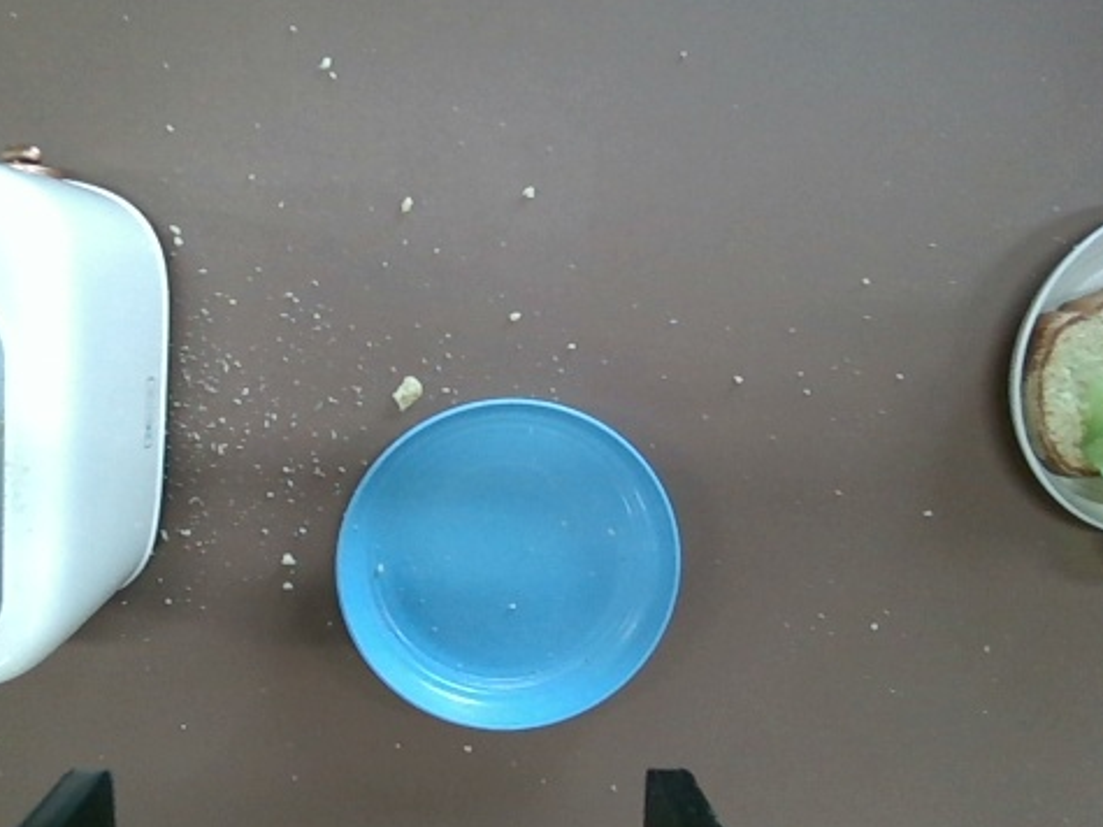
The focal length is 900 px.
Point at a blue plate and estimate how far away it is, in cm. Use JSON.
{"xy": [507, 565], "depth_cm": 53.5}
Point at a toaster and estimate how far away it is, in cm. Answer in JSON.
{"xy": [5, 286], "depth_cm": 34.5}
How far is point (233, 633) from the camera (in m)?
0.542
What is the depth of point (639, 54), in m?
0.492
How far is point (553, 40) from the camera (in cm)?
48.9
